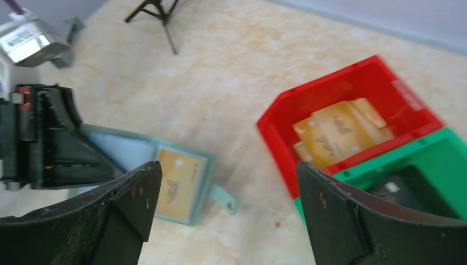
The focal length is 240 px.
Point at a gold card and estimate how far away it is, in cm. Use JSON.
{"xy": [182, 167], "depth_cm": 27.5}
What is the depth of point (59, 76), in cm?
51.8
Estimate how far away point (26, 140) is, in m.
0.21
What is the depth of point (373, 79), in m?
0.32
